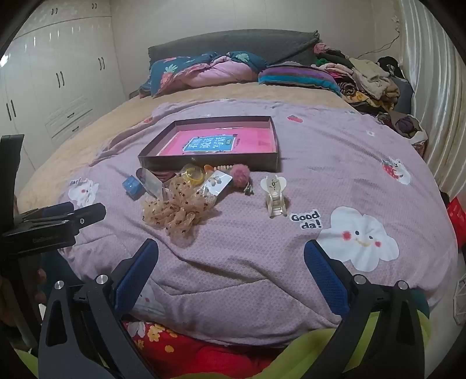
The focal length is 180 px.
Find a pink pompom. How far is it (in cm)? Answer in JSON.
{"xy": [240, 173], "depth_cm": 29.7}
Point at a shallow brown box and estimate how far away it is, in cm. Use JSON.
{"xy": [245, 129], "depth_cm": 49.7}
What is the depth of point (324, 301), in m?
0.17
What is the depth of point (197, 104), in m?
0.73
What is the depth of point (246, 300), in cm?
19.5
